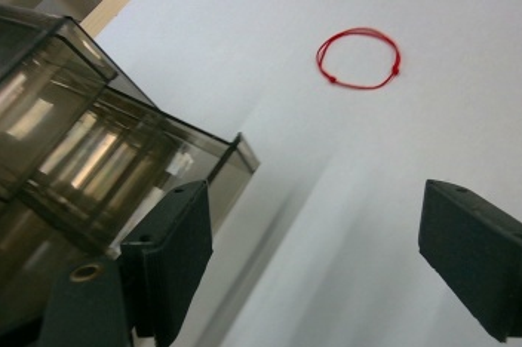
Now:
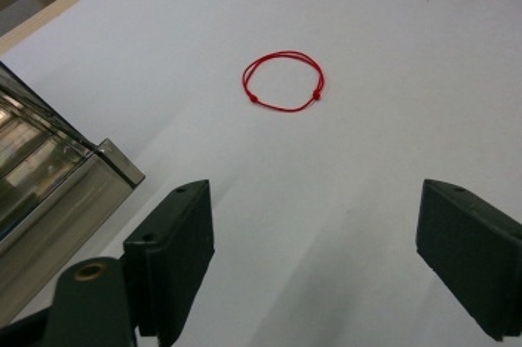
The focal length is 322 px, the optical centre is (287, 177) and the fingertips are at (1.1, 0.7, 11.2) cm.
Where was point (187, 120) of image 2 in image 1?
[270, 105]
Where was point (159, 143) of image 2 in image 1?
[247, 129]
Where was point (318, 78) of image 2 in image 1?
[394, 53]
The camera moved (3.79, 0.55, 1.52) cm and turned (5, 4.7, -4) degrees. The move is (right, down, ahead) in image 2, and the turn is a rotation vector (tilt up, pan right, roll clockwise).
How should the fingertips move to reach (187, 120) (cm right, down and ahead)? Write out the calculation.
Same point in image 1: (270, 105)
Lens distortion: small
Without the rotation = (270, 105) rotated by (-5, -4.7, 4) degrees = (248, 132)
Parallax in x = 248 − 187 = 61 px
Pixels from centre = 248 − 287 = -39 px
Depth = (focal length × move right − pixels from centre × move ahead) ÷ parallax = (322 × 3.79 − (-39) × 1.52) ÷ 61 = (1220.38 − (-59.28)) ÷ 61 = 1279.66 ÷ 61 = 21.0 cm
Right of the camera = (x − centre x) × depth ÷ focal length = (187 − 287) × 21.0 ÷ 322 = -6.5 cm
Down from the camera = (y − centre y) × depth ÷ focal length = (120 − 177) × 21.0 ÷ 322 = -3.7 cm
From the fingertips = (right, down, depth) − fingertips = (-6.5, -3.7, 21.0) − (1.1, 0.7, 11.2) = (-7.6, -4.4, 9.8) cm
Between the fingers? no
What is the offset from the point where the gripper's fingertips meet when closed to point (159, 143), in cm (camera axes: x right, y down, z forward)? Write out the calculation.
Same point in image 1: (247, 129)
Lens distortion: small
Without the rotation = (247, 129) rotated by (-5, -4.7, 4) degrees = (223, 153)
Parallax in x = 223 − 159 = 64 px
Pixels from centre = 223 − 287 = -64 px
Depth = (focal length × move right − pixels from centre × move ahead) ÷ parallax = (322 × 3.79 − (-64) × 1.52) ÷ 64 = (1220.38 − (-97.28)) ÷ 64 = 1317.66 ÷ 64 = 20.6 cm
Right of the camera = (x − centre x) × depth ÷ focal length = (159 − 287) × 20.6 ÷ 322 = -8.2 cm
Down from the camera = (y − centre y) × depth ÷ focal length = (143 − 177) × 20.6 ÷ 322 = -2.2 cm
From the fingertips = (right, down, depth) − fingertips = (-8.2, -2.2, 20.6) − (1.1, 0.7, 11.2) = (-9.3, -2.9, 9.4) cm
Between the fingers? no
